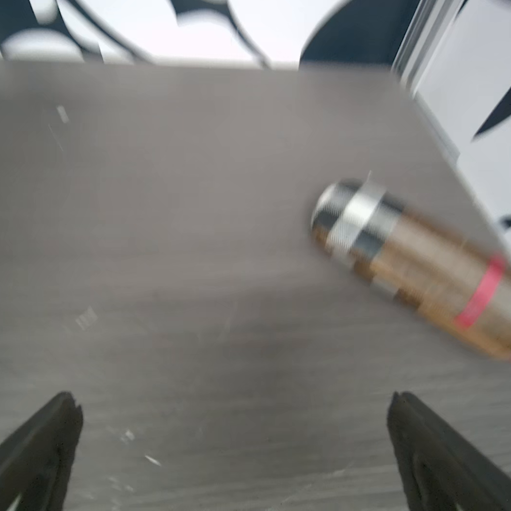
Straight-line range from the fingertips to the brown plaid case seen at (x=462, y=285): 18 cm.
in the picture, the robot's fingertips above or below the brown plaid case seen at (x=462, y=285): Below.
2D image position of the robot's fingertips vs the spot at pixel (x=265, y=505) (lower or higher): Higher.
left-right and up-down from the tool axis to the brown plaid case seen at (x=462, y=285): Right by 14 cm and down by 4 cm.
